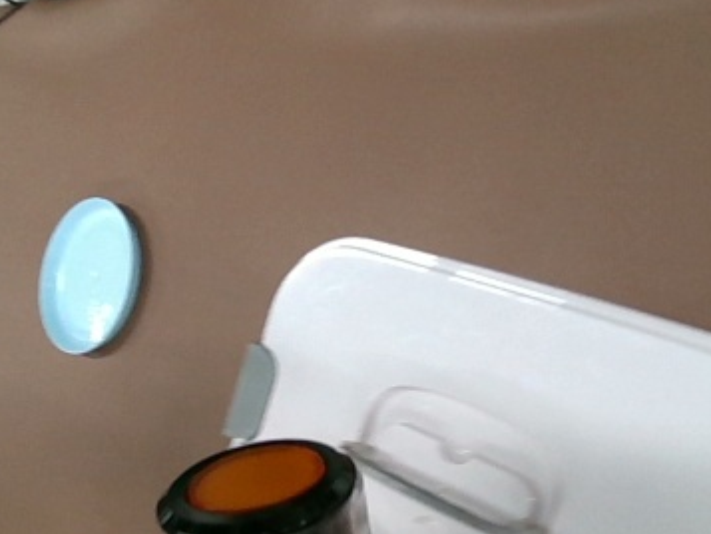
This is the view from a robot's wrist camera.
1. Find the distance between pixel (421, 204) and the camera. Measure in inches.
25 inches.
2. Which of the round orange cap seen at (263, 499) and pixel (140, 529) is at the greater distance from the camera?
Pixel (140, 529).
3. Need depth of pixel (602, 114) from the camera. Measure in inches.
22 inches.
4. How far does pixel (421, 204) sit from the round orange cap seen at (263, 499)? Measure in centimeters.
53 centimeters.
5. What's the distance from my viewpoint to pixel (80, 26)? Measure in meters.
1.02 meters.
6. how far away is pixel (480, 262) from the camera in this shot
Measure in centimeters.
60 centimeters.
